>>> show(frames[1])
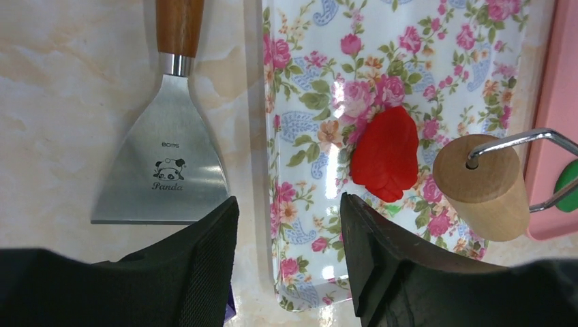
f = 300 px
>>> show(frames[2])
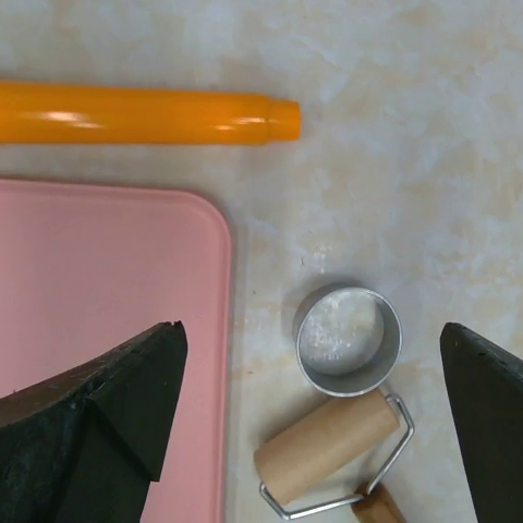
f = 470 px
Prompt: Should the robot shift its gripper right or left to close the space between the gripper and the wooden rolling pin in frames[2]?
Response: Right

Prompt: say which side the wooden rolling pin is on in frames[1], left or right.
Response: Right

